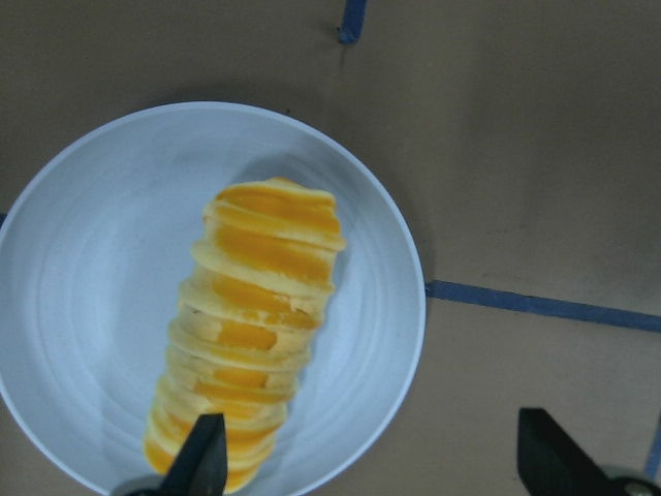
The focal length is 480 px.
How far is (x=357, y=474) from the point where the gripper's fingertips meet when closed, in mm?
137

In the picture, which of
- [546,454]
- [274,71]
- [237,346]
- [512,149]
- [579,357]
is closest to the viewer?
[546,454]

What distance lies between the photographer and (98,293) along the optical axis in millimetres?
234

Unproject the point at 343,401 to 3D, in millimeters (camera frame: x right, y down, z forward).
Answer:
(4, 84, 258)

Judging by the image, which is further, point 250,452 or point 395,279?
point 395,279

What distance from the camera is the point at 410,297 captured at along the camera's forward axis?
0.780 feet

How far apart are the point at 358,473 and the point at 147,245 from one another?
0.174 m

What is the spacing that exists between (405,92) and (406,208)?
0.059 meters

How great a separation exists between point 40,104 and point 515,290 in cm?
25.9

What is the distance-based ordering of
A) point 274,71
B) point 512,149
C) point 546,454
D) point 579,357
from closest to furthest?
point 546,454 < point 274,71 < point 512,149 < point 579,357

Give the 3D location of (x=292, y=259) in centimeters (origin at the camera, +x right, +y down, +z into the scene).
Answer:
(-1.9, 0.6, 20.6)

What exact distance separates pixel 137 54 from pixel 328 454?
0.220m

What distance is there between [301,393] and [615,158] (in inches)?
8.48

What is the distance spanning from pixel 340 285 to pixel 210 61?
5.01 inches

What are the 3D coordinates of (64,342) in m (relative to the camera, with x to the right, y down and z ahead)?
(-0.134, 0.048, 0.234)

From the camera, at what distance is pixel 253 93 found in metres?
0.232

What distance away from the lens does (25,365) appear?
0.223 meters

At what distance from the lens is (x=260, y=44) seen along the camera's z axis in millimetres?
229

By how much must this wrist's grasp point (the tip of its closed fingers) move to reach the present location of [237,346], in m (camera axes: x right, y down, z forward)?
(-0.054, -0.016, 0.045)

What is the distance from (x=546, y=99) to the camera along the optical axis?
252 millimetres

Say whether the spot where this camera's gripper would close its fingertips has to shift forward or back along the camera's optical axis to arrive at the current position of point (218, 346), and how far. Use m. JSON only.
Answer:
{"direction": "forward", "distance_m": 0.044}

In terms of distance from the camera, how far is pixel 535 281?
269 millimetres

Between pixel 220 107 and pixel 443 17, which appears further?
pixel 443 17

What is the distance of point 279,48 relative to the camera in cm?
23.0

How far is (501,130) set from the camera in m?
0.252

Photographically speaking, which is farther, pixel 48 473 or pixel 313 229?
pixel 48 473

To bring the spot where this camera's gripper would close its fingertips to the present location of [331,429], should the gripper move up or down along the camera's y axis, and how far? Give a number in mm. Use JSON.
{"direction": "down", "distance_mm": 39}
